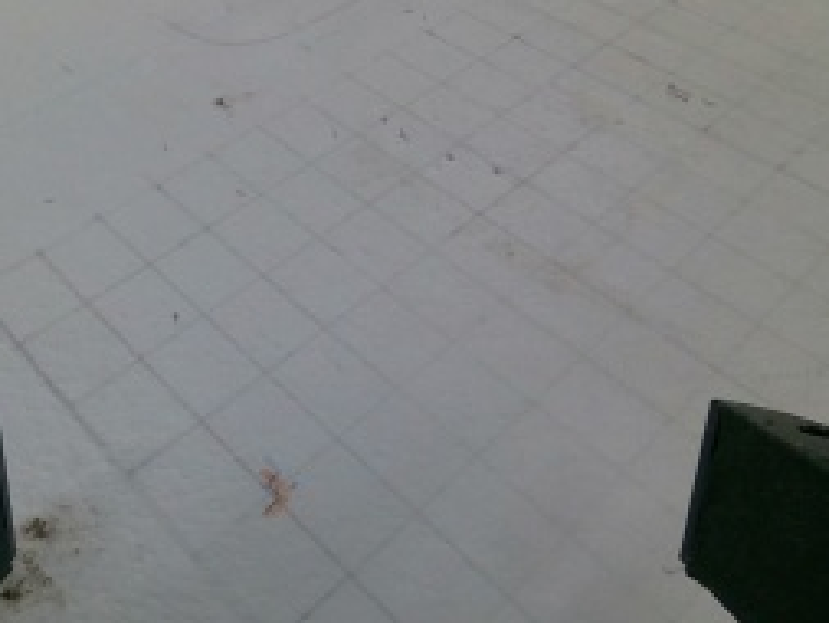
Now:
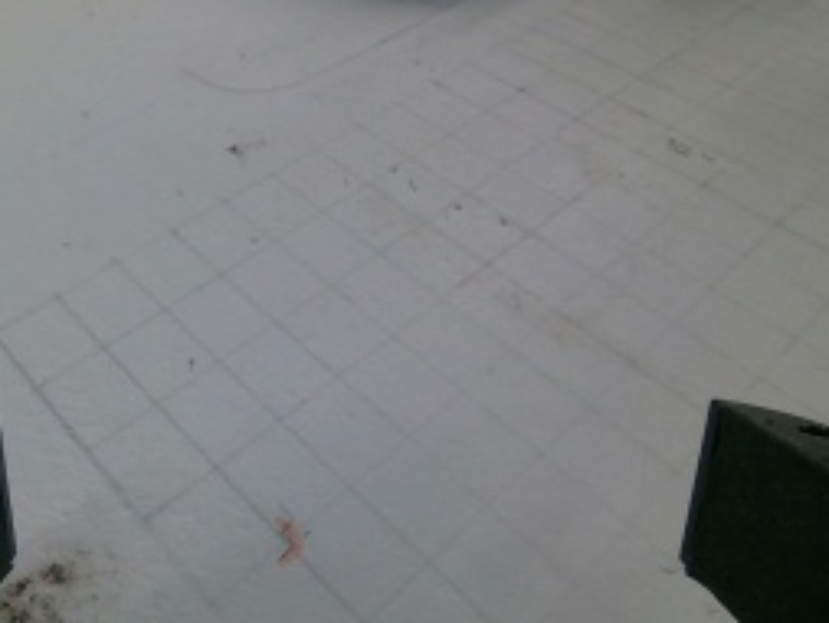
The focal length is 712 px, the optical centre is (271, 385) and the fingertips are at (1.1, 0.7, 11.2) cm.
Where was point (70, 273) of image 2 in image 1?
[52, 230]
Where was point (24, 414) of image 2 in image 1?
[6, 372]
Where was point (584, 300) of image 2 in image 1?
[579, 248]
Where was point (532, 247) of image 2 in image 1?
[525, 196]
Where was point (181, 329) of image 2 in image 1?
[166, 283]
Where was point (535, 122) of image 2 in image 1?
[530, 70]
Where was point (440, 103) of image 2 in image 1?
[432, 51]
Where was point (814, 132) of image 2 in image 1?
[819, 75]
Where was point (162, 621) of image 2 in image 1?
[145, 574]
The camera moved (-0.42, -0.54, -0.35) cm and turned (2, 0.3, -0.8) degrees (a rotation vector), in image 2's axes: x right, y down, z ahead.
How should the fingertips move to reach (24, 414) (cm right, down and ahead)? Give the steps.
In image 1: (6, 372)
Lens distortion: small
Corrected for the turn = (6, 372) rotated by (-2, -0.3, 0.8) degrees = (2, 393)
Disparity in x = 2 - 24 = -22 px
Pixels from centre = 2 - 271 = -269 px
Depth = (focal length * move right - pixels from centre * move ahead) / disparity = (712 * (-0.42) - (-269) * (-0.35)) / (-22) = (-299.04 - 94.15) / (-22) = -393.19 / (-22) = 17.9 cm
Right of the camera = (x - centre x) * depth / focal length = (24 - 271) * 17.9 / 712 = -6.2 cm
Down from the camera = (y - centre y) * depth / focal length = (414 - 385) * 17.9 / 712 = 0.7 cm
From the fingertips = (right, down, depth) - fingertips = (-6.2, 0.7, 17.9) - (1.1, 0.7, 11.2) = (-7.3, 0.0, 6.7) cm
Between the fingers? no
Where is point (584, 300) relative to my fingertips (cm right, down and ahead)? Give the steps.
In image 1: (579, 248)
Lens distortion: small
Corrected for the turn = (579, 248) rotated by (-2, -0.3, 0.8) degrees = (574, 278)
Disparity in y = 278 - 300 = -22 px
Pixels from centre = 278 - 385 = -107 px
Depth = (focal length * move down - pixels from centre * move ahead) / disparity = (712 * (-0.54) - (-107) * (-0.35)) / (-22) = (-384.48 - 37.45) / (-22) = -421.93 / (-22) = 19.2 cm
Right of the camera = (x - centre x) * depth / focal length = (584 - 271) * 19.2 / 712 = 8.4 cm
Down from the camera = (y - centre y) * depth / focal length = (300 - 385) * 19.2 / 712 = -2.3 cm
From the fingertips = (right, down, depth) - fingertips = (8.4, -2.3, 19.2) - (1.1, 0.7, 11.2) = (7.3, -3.0, 8.0) cm
Between the fingers? no
